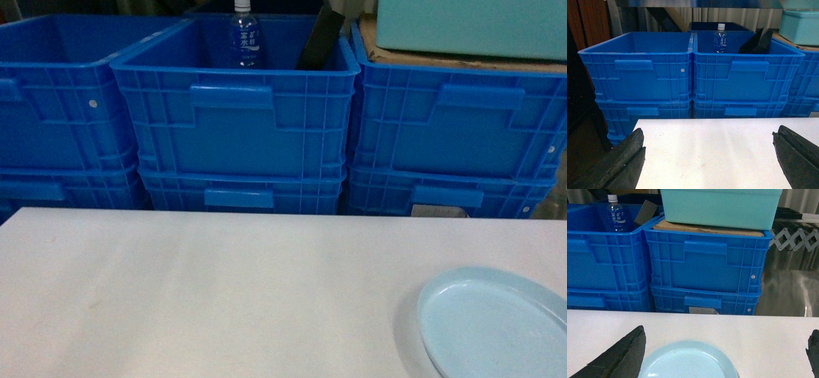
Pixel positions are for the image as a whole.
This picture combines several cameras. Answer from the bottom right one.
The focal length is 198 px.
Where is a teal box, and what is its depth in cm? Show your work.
Pixel: (720, 202)
Edge pixels: (662, 201), (776, 208)
Apparent span = √((776 - 662)² + (208 - 201)²) = 114 px
Real span ≈ 29.7 cm
Distance = focal length × real span / apparent span = 198 × 29.7 / 114 = 51.6 cm
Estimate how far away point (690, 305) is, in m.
0.566
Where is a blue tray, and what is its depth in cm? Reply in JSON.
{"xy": [686, 373], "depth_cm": 37.0}
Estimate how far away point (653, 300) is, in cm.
60.4
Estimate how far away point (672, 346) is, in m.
0.416
